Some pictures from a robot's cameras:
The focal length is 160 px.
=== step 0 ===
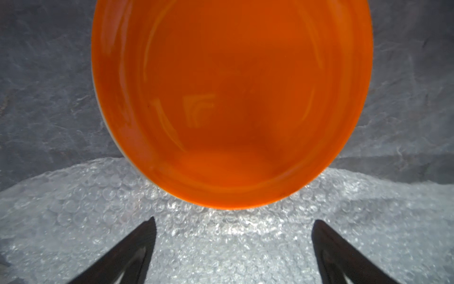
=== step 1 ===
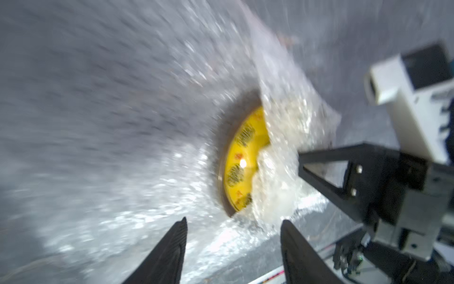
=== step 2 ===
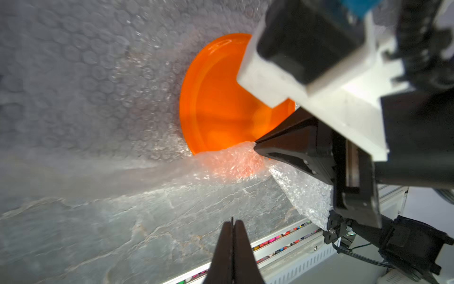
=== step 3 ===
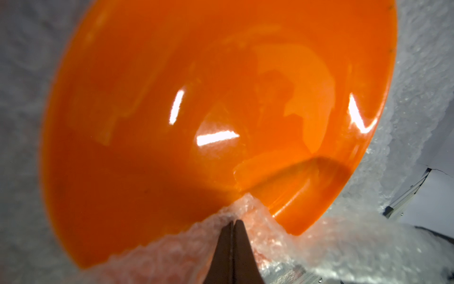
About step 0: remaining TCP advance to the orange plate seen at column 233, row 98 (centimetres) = 4.6
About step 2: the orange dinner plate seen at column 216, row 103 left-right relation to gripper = left
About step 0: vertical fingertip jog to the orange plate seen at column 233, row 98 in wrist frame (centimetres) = 6.3 up
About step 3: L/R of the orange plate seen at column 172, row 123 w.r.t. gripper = left
